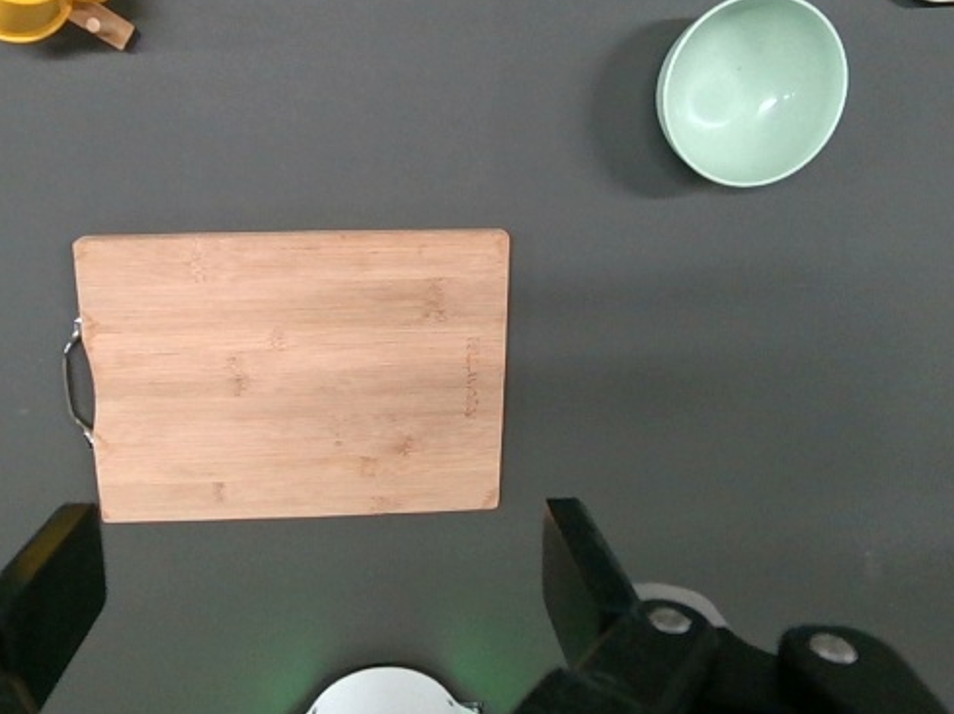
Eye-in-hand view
Operator: Which way should I jog the tool to line it up with the wooden cutting board located at (285,373), left or right?
Robot: Left
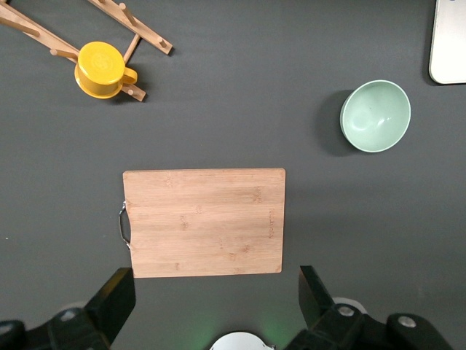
Operator: Which way should I jog the tool to line it up with the wooden cutting board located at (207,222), left or right?
Robot: Left
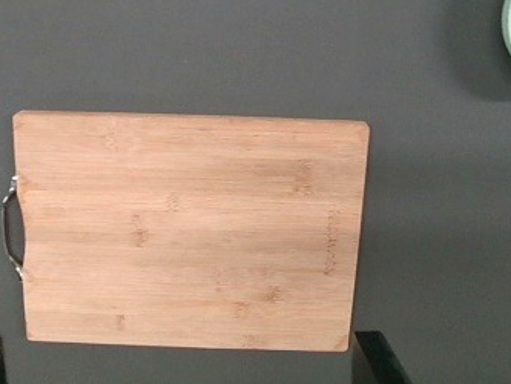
Operator: Which way should I jog the tool to line it up with the wooden cutting board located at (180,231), left or right?
Robot: Left
